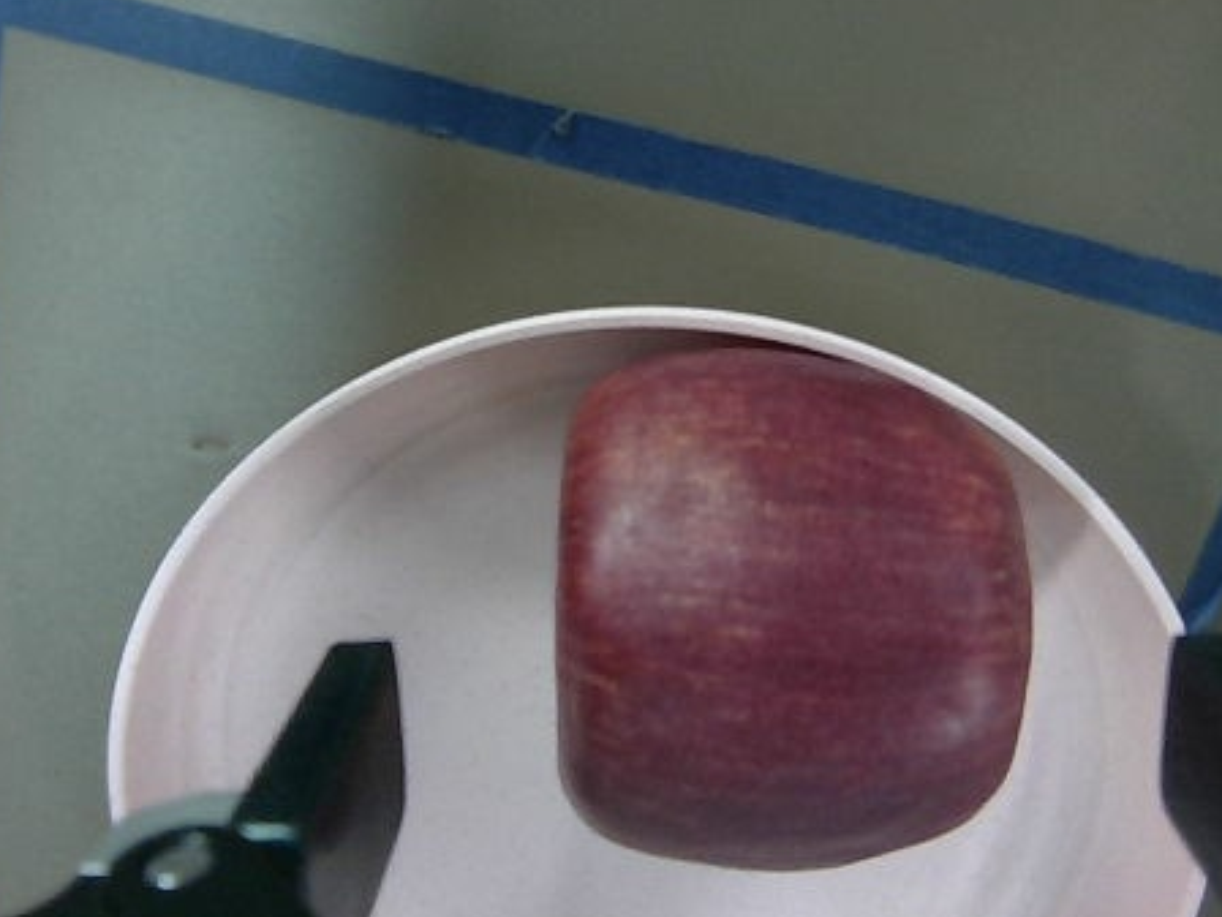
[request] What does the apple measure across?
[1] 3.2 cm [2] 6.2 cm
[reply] 2
